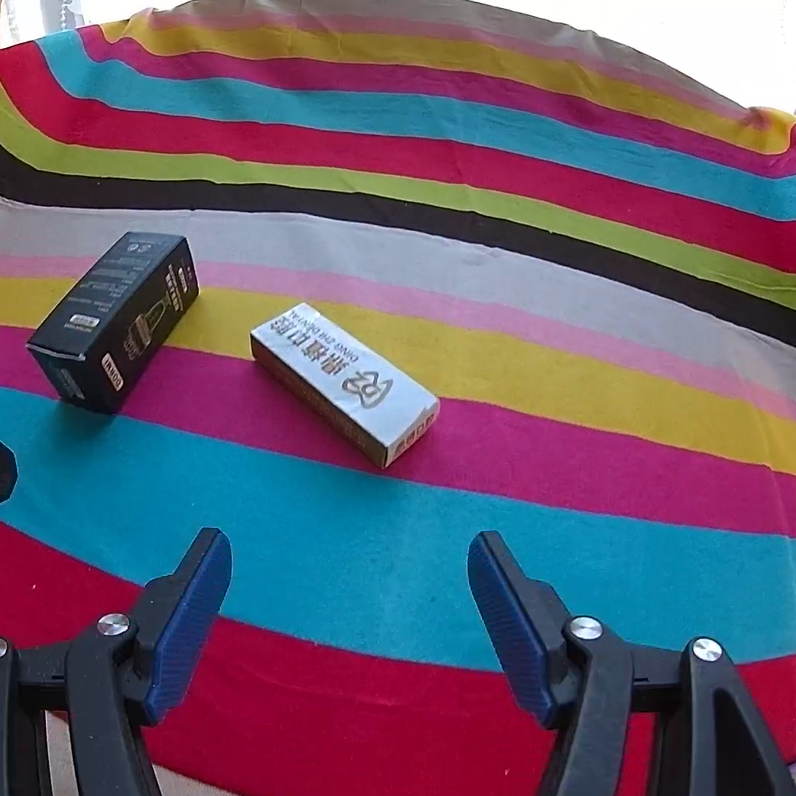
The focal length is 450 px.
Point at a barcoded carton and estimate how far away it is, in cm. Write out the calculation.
Pixel: (353, 385)
Edge pixels: (314, 410), (367, 347)
Span in the image = sqrt((367 - 314)^2 + (410 - 347)^2) = 82 px
True span ≈ 3.3 cm
Depth = focal length * true span / span in the image = 450 * 3.3 / 82 = 18.1 cm
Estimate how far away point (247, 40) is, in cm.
35.0
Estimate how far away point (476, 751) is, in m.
0.109
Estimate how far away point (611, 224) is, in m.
0.287
